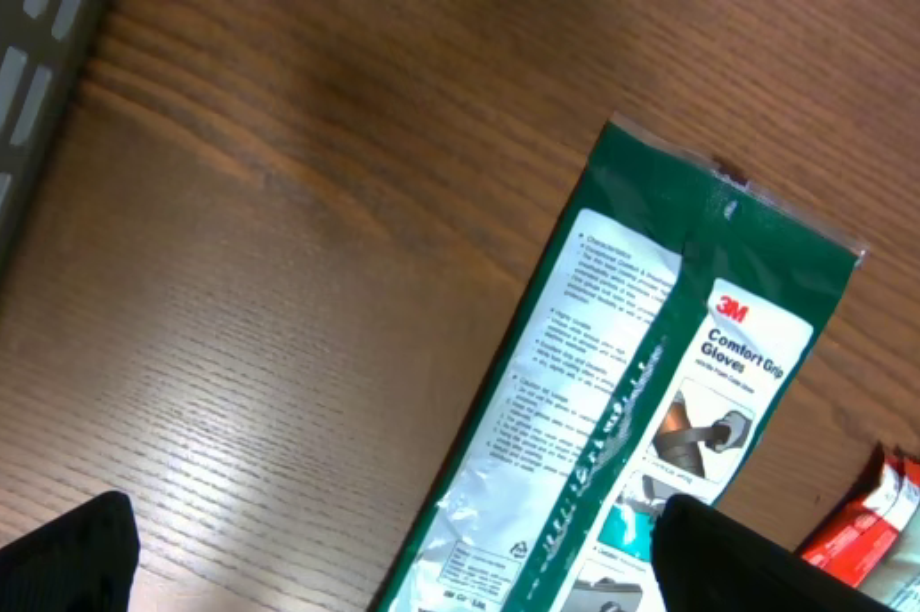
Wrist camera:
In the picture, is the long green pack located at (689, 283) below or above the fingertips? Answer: above
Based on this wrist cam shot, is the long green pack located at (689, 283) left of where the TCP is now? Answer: no
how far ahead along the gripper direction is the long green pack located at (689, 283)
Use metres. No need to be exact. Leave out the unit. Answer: 0.16
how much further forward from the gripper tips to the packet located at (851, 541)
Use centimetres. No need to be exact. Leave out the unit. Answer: 14
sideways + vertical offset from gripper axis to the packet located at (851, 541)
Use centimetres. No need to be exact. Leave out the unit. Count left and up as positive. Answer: (-23, -15)
